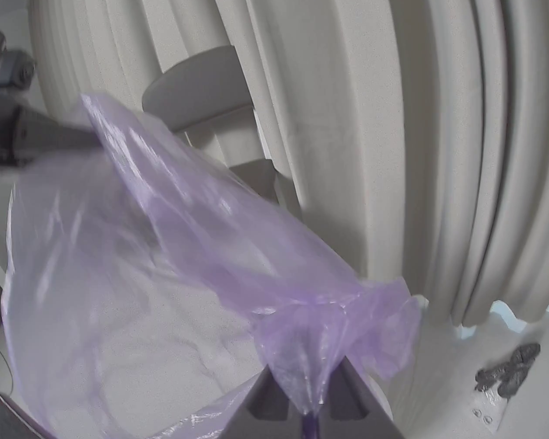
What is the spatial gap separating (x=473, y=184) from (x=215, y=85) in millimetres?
696

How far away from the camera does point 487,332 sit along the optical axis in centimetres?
40.4

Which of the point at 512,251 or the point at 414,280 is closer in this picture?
the point at 512,251

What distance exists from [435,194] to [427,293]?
315 mm

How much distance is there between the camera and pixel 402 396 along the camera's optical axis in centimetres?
39.1

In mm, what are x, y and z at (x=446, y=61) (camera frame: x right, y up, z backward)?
(256, 247, -237)

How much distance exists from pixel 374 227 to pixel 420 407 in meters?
0.45

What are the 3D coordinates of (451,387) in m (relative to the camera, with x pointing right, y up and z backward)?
(0.402, -0.404, -0.353)

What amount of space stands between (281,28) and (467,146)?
1.242 ft

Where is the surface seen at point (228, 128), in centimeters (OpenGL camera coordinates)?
(-16.1, 30.5, -73.5)

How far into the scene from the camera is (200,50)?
604 mm

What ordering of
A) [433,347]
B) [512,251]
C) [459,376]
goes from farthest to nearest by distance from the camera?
[433,347]
[459,376]
[512,251]

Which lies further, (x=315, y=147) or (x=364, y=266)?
(x=364, y=266)

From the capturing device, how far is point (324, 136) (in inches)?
17.36

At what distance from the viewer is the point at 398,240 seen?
0.43 m

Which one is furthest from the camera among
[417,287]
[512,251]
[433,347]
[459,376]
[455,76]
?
[417,287]

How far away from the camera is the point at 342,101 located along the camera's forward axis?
1.331ft

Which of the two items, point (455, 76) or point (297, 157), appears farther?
point (297, 157)

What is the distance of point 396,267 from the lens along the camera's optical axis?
47.3 centimetres

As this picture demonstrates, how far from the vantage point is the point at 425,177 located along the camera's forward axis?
1.276 feet

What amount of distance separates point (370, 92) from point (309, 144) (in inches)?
6.29

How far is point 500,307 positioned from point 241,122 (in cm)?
100.1

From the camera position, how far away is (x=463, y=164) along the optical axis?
0.28 m
